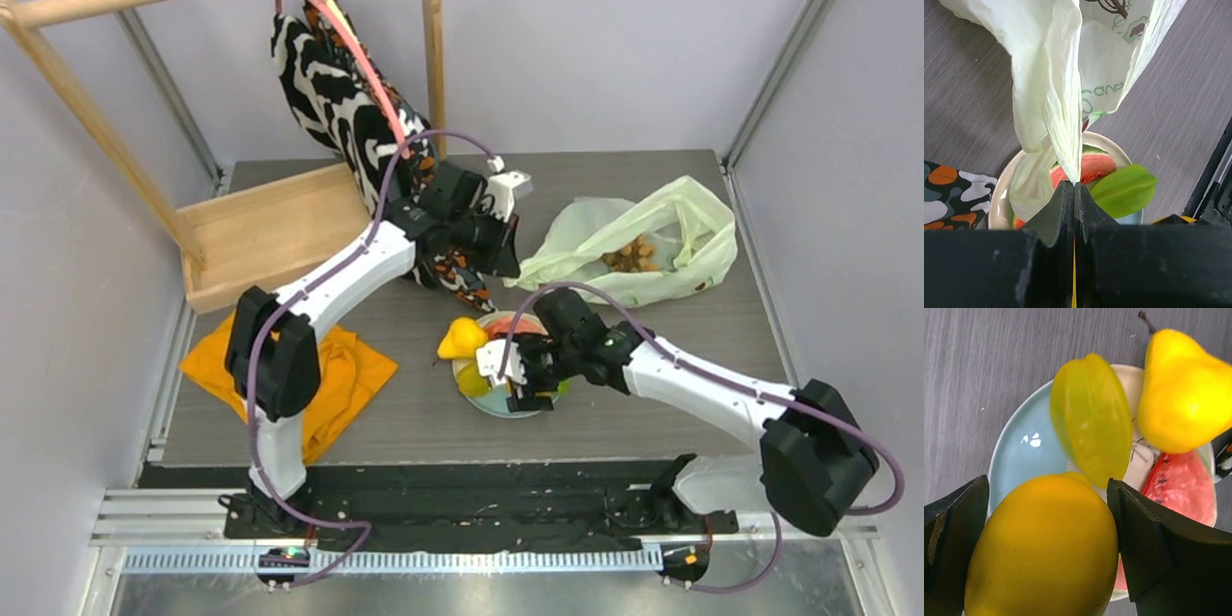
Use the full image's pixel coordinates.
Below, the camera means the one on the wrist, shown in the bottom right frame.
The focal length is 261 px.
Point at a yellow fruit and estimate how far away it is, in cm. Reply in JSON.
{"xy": [1042, 569], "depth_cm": 8.5}
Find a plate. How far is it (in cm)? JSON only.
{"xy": [1017, 464], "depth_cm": 20.8}
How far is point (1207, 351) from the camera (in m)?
0.244
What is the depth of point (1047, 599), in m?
0.082
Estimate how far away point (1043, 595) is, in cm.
8.2
